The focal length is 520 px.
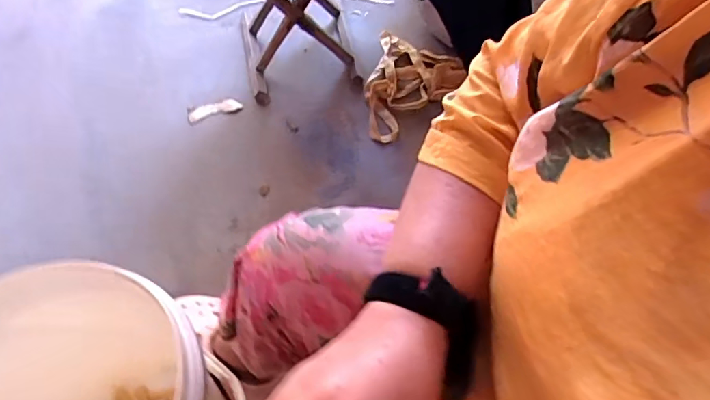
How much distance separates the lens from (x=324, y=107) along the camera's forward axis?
46.42 inches

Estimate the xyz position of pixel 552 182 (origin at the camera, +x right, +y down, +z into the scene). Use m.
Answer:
(0.104, -0.009, 0.273)

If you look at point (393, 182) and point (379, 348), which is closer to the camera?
point (379, 348)

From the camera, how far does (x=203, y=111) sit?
3.955ft

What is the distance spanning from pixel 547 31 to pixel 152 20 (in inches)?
51.25

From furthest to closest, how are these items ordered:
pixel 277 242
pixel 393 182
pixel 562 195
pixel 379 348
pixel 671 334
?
pixel 393 182 > pixel 277 242 > pixel 379 348 > pixel 562 195 > pixel 671 334

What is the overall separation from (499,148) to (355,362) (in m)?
0.168

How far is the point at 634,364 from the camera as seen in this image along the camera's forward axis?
0.720 feet

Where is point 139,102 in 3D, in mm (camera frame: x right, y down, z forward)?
(-519, -236, 1248)

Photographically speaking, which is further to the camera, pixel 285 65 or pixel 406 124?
pixel 285 65

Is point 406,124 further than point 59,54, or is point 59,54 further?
point 59,54

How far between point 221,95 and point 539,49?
1.054m

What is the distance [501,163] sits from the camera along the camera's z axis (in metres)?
0.345

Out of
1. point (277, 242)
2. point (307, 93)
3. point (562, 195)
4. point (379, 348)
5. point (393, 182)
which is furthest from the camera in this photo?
point (307, 93)

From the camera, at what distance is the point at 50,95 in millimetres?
1234

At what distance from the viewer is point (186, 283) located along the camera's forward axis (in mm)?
987

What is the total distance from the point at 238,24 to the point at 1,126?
0.619 m

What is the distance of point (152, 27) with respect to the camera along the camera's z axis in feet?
4.504

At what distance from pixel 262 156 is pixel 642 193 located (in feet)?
3.168

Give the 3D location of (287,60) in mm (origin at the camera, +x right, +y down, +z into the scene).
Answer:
(-167, -344, 1276)

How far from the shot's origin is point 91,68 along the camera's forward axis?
1.273m

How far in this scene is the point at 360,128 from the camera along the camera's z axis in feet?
3.789

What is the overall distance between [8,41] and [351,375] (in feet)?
4.814
